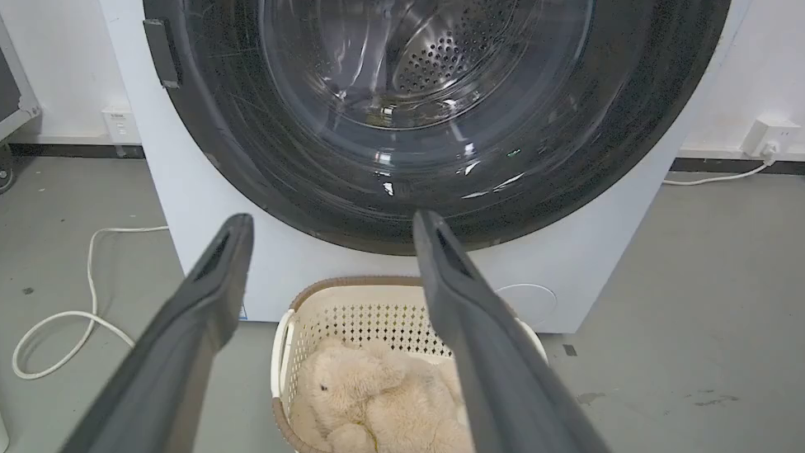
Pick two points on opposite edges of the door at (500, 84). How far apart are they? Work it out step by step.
True size ≈ 47.0 cm
Endpoints: (177, 84), (697, 84)
Apparent size = 697 - 177 = 520 px
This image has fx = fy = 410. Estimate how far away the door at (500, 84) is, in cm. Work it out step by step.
Depth = focal length · true size / apparent size = 410 · 47.0 / 520 = 37.1 cm
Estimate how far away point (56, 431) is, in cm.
55.1
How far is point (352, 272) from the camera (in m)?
0.574
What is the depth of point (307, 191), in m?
0.450
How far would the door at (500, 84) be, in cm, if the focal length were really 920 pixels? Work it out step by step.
Depth = focal length · true size / apparent size = 920 · 47.0 / 520 = 83.2 cm
